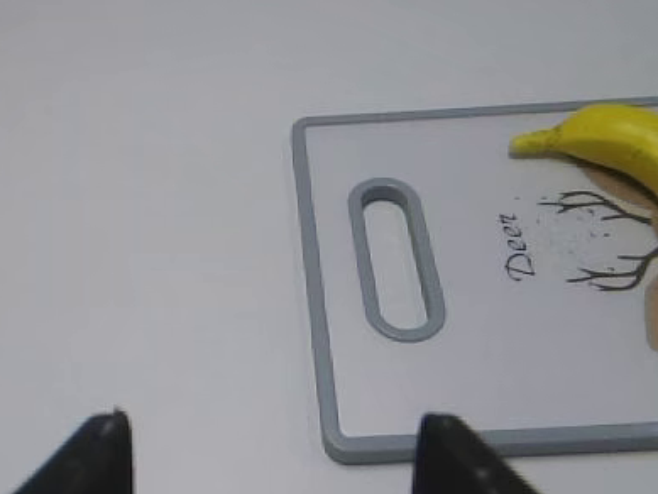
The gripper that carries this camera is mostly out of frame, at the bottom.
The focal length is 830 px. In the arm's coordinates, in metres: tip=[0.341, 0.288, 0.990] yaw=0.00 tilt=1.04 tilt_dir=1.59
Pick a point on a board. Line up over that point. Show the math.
Board: pixel (454, 373)
Where the gripper would land: below the image
Error right in the image ≈ 0.083 m
Error up in the image ≈ 0.157 m
Image right, in the arm's axes = (cos(yaw), sin(yaw)) = (cos(0.00), sin(0.00)) = (1.000, 0.000)
Image up, in the arm's axes = (-sin(yaw), cos(yaw)) = (0.000, 1.000)
Move = error right × image right + error up × image up = 0.083 × (1.000, 0.000) + 0.157 × (0.000, 1.000) = (0.083, 0.157) m
Target = tip + move = (0.341, 0.288) + (0.083, 0.157) = (0.424, 0.445) m
Length of the move = √(0.083² + 0.157²) = 0.178 m
Lined up to begin with (within 0.02 m)? 0.178 ≥ 0.02, so no
